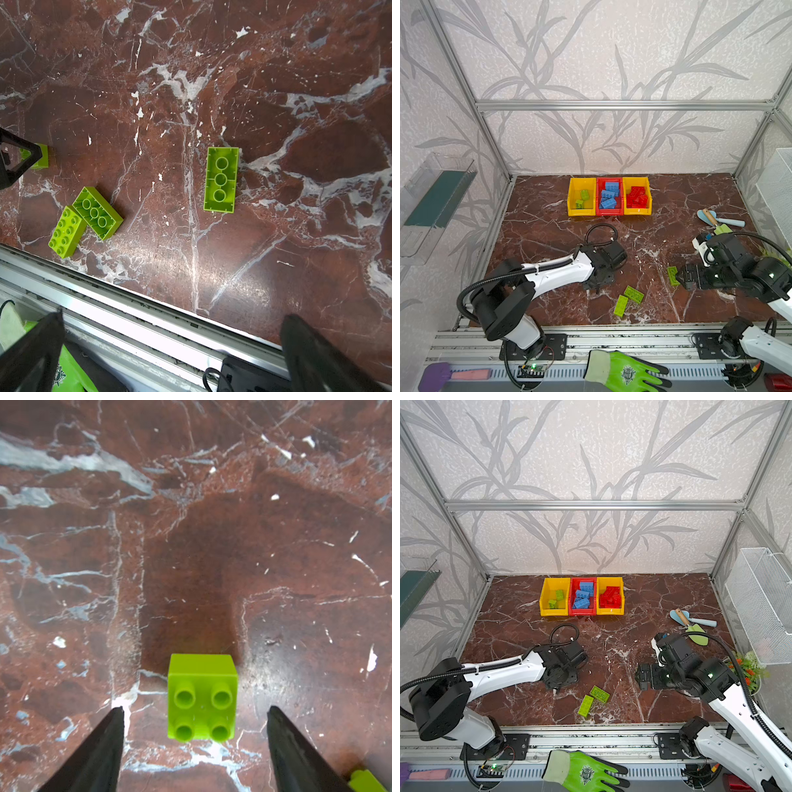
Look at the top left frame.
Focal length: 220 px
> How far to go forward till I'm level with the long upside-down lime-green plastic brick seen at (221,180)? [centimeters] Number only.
15.8
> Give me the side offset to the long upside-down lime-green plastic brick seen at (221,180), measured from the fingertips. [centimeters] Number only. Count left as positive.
-6.0
